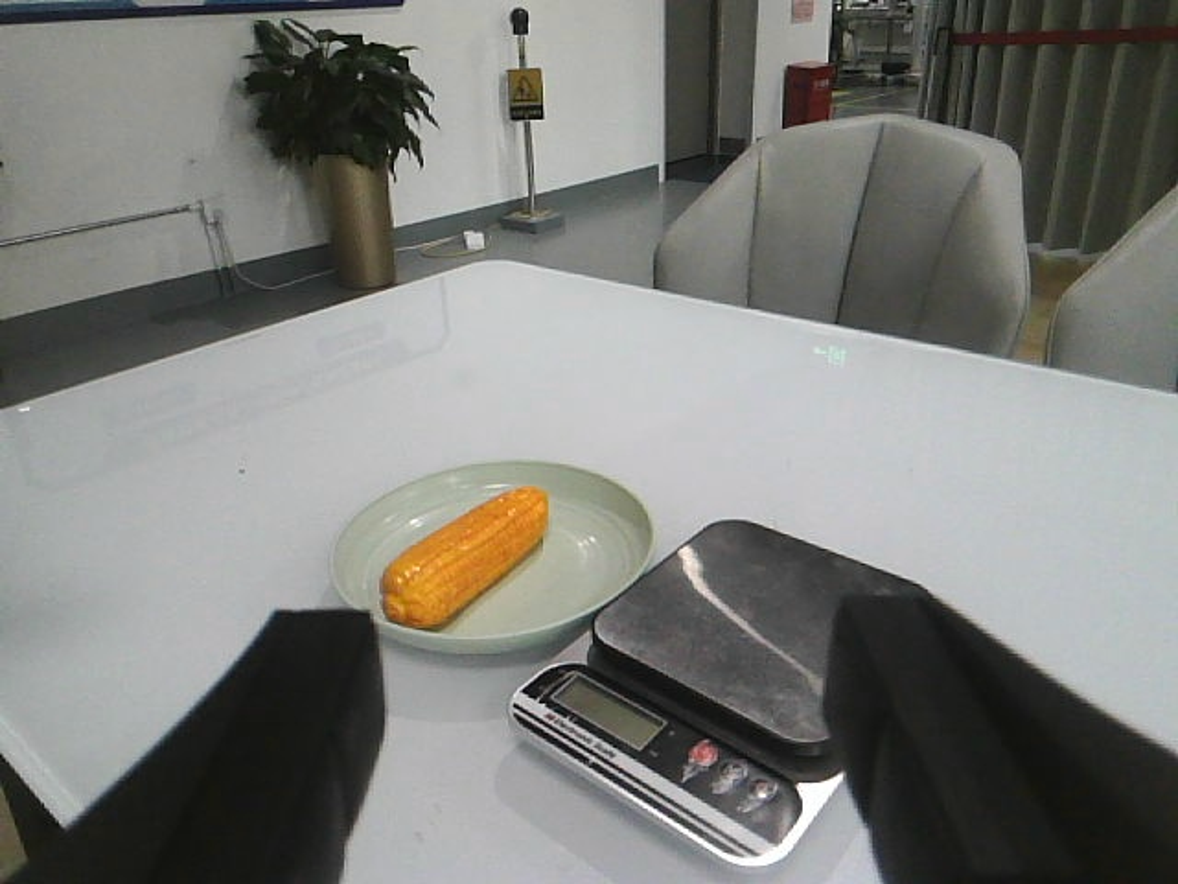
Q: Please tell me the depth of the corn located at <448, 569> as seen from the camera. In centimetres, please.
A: 50.6 cm.
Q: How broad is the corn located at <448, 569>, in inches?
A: 1.7 in.
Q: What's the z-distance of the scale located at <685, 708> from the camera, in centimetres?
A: 42.3 cm.
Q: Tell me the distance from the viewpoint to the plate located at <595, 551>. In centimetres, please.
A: 57.4 cm.
